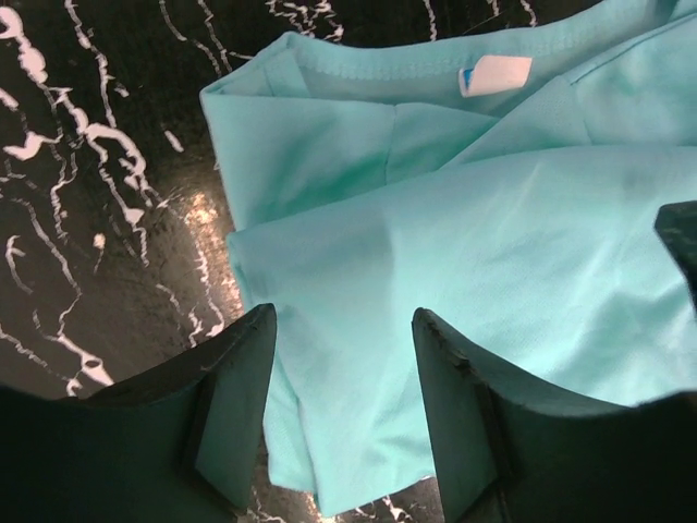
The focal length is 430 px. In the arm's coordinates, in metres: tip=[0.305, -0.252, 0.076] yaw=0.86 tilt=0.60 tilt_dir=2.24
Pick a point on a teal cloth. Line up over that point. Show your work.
Teal cloth: at (388, 195)
Where the gripper would land: (337, 295)
Error right in the image ~ 0.019 m
Error up in the image ~ 0.040 m
Image right, in the arm's axes = (cos(yaw), sin(yaw)) = (cos(0.86), sin(0.86)) = (0.652, 0.758)
Image up, in the arm's axes = (-sin(yaw), cos(yaw)) = (-0.758, 0.652)
Move = error right * image right + error up * image up = 0.019 * (0.652, 0.758) + 0.040 * (-0.758, 0.652) = (-0.018, 0.040) m
New position = tip + move = (0.305, -0.252) + (-0.018, 0.040) = (0.287, -0.212) m
Distance to move = sqrt((-0.018)**2 + 0.040**2) = 0.044 m
Lined up to begin with (within 0.02 m)? 0.044 >= 0.02, so no
